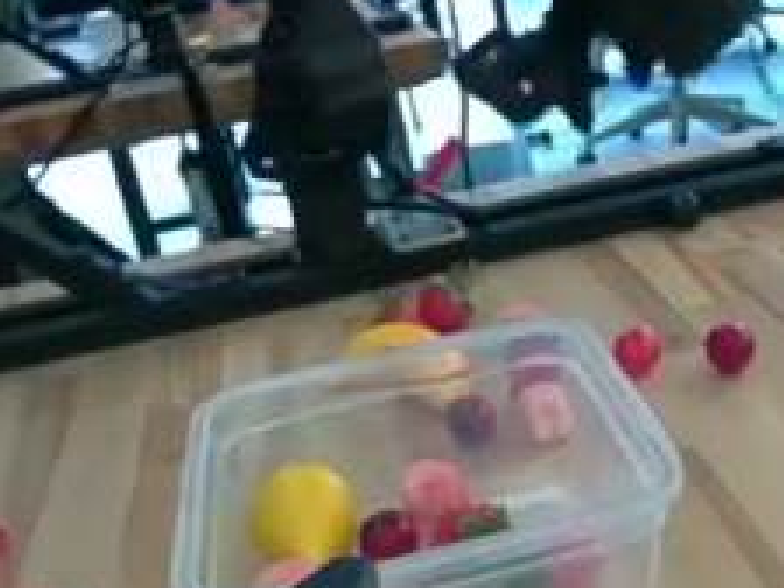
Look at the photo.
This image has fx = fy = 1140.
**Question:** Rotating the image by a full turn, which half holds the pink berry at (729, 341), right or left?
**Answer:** Right

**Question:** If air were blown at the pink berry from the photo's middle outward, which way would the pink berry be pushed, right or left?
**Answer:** Right

